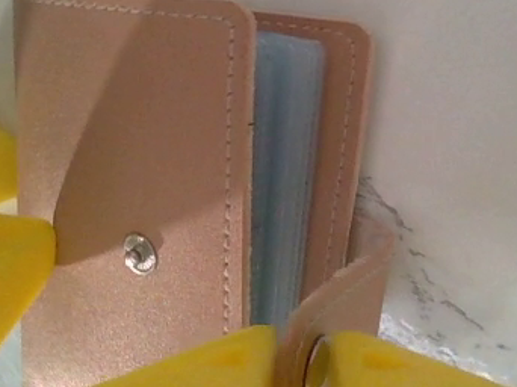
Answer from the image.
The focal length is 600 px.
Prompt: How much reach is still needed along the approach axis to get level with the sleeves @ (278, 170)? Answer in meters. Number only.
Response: 0.038

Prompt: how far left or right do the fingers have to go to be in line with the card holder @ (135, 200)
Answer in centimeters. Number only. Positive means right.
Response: -3.4

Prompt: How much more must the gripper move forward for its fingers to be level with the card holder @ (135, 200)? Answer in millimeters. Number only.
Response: 32

